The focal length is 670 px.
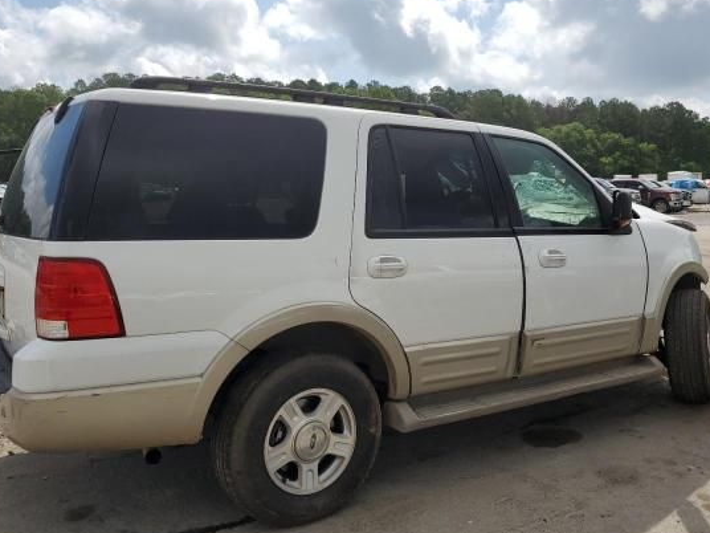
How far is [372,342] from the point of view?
3.19 metres

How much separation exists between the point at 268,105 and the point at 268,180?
357 millimetres

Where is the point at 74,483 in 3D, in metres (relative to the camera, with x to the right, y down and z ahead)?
(-1.48, 1.14, 3.53)

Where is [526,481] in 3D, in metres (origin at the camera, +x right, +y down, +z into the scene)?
(0.90, 1.13, 3.52)

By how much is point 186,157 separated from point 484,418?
2745 mm

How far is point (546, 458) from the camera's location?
3.84 m

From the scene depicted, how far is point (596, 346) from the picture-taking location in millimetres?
4058

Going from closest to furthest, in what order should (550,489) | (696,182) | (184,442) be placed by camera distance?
(184,442) → (550,489) → (696,182)

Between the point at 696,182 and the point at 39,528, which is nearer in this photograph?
the point at 39,528

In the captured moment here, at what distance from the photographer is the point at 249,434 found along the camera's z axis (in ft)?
9.38

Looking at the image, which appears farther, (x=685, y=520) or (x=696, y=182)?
(x=696, y=182)

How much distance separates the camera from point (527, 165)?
3949 millimetres

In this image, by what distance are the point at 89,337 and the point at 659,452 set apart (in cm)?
321

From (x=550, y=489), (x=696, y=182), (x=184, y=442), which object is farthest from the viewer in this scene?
(x=696, y=182)

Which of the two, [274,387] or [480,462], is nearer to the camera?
[274,387]

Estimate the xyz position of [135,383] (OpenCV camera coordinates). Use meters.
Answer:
(-0.86, 0.46, 2.62)

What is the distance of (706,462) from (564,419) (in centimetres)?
92

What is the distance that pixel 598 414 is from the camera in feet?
15.1

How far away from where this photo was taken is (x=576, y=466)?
147 inches

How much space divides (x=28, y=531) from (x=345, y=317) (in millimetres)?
1734

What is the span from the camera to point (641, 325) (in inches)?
170

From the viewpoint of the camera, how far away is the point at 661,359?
4.80 metres

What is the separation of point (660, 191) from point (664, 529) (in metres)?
31.5
